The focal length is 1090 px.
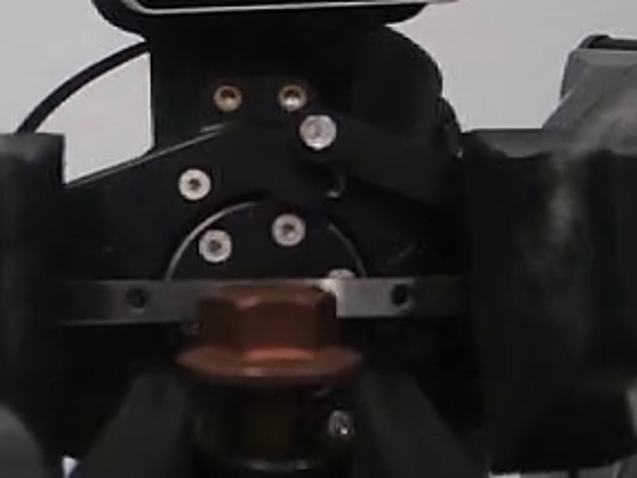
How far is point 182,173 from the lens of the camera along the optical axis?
0.187 meters

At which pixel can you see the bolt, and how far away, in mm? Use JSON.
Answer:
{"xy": [259, 333], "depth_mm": 111}

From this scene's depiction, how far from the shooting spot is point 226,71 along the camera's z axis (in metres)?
0.208

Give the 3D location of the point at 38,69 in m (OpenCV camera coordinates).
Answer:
(-0.202, -0.122, 0.772)

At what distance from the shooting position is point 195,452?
0.353 ft

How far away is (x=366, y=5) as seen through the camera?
20.0cm

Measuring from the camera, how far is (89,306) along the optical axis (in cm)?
16.9

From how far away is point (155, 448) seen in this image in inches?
3.85

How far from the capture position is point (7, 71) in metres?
0.773

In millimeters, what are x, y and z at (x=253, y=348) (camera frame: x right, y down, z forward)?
(-7, 11, 111)

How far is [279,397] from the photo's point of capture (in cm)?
11.0
